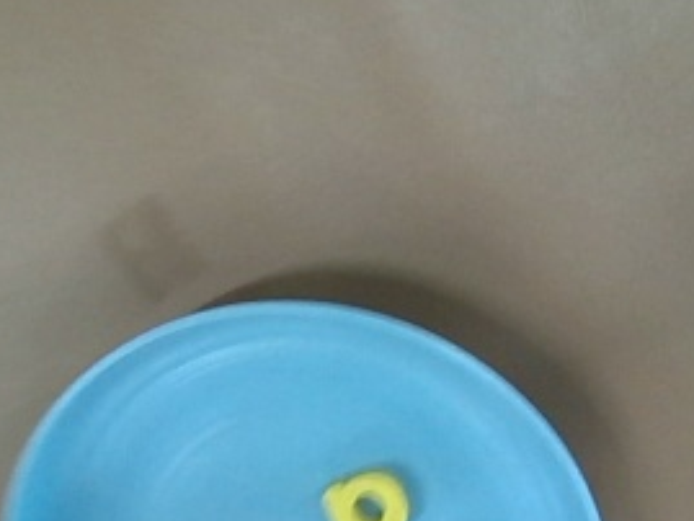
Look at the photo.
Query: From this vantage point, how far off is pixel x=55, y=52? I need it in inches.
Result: Around 12.3 inches.
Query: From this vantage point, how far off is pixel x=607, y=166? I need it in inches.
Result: Around 11.8 inches.
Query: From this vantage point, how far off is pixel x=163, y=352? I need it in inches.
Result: Around 12.1 inches.
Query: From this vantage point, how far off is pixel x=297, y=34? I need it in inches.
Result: Around 11.9 inches.
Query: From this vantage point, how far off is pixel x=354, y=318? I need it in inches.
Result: Around 11.5 inches.
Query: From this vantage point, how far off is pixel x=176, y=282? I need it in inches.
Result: Around 12.6 inches.
